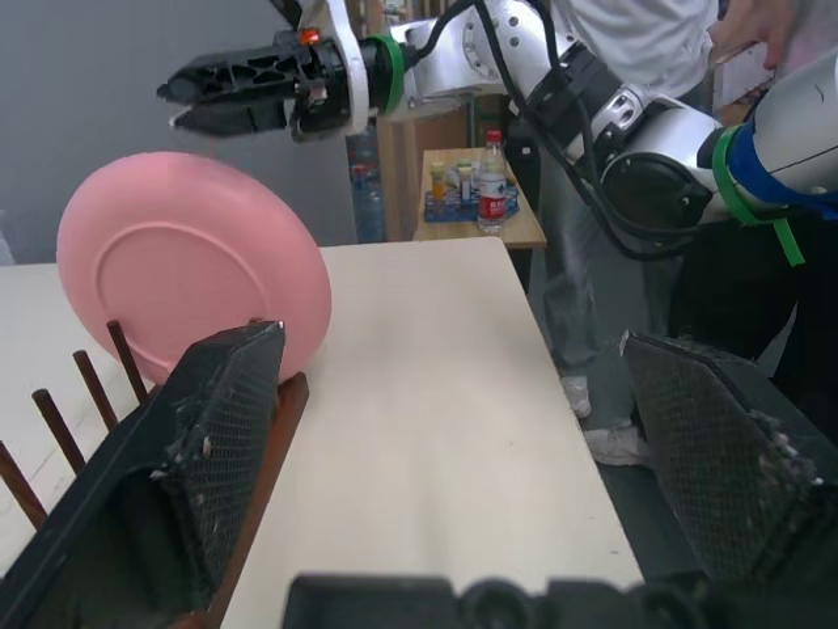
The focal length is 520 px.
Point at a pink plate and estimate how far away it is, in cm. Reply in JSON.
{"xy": [178, 248], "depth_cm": 30.4}
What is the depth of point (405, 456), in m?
0.353
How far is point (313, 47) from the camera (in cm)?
28.7
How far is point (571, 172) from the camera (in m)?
0.337
